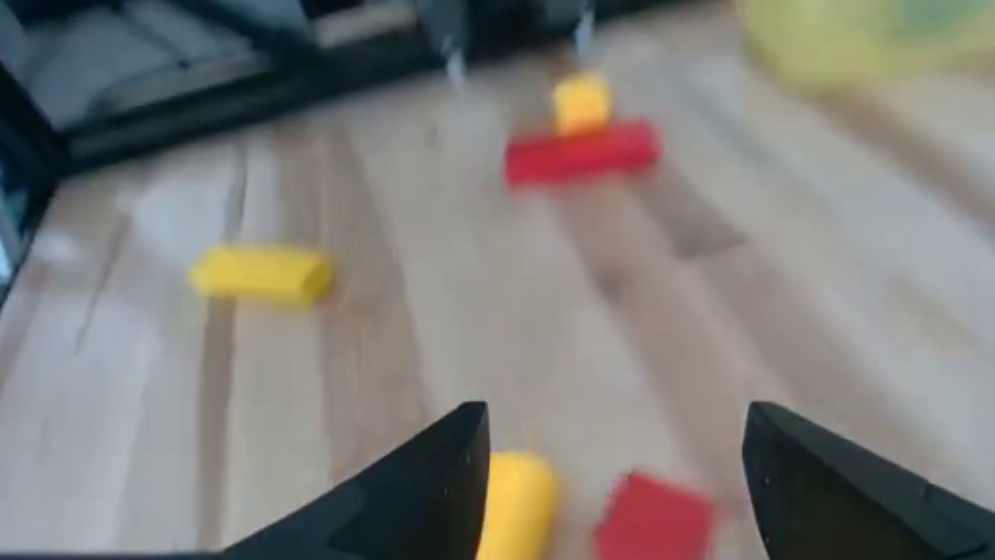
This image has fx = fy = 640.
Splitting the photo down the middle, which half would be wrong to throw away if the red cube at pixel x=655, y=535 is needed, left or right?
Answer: right
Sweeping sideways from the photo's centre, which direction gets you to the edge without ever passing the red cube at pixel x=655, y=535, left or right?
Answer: left
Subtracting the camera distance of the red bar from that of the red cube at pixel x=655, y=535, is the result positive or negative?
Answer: negative
